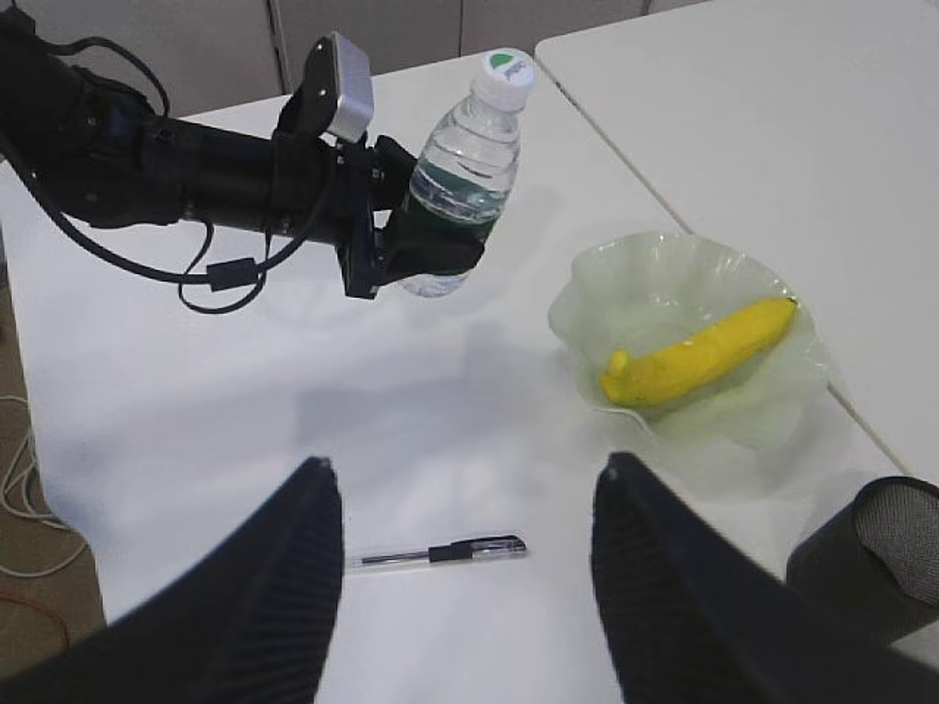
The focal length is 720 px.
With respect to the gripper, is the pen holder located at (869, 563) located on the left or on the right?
right
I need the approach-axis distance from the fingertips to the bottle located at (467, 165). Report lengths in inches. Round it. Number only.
13
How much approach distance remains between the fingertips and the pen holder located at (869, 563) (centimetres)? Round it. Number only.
22
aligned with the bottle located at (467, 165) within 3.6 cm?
Yes
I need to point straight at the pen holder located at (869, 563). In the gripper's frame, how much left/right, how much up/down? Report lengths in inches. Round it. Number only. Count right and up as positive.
(9, -9)
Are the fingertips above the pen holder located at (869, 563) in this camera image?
Yes
